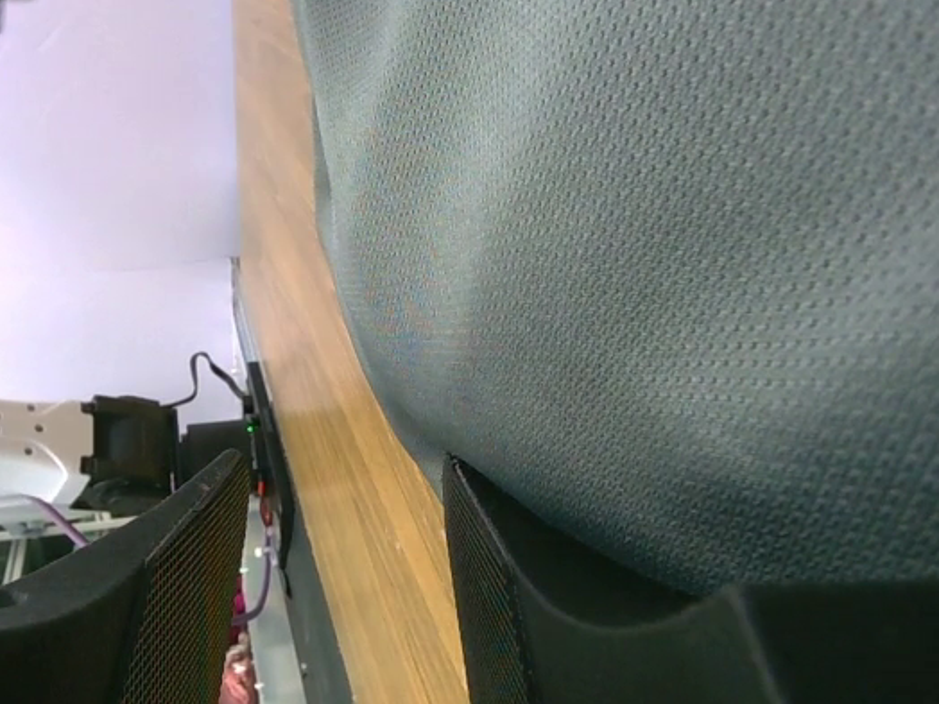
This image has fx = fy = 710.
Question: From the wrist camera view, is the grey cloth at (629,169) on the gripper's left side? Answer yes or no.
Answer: no

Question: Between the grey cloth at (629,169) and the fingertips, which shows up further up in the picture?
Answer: the grey cloth at (629,169)

